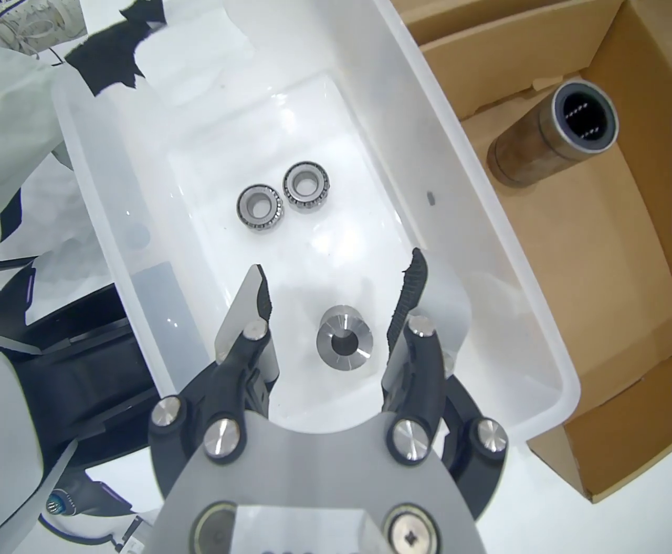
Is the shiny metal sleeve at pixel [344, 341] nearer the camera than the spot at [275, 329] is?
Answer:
yep
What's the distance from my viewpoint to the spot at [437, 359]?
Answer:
Somewhere near 7.6cm.
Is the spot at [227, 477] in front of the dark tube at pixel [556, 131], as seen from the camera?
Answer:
yep
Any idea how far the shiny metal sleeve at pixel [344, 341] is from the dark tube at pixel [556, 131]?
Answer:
That's roughly 18.9cm.
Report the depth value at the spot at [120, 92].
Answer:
15.5cm from the camera.
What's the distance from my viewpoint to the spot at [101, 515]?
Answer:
Roughly 44.9cm from the viewpoint.
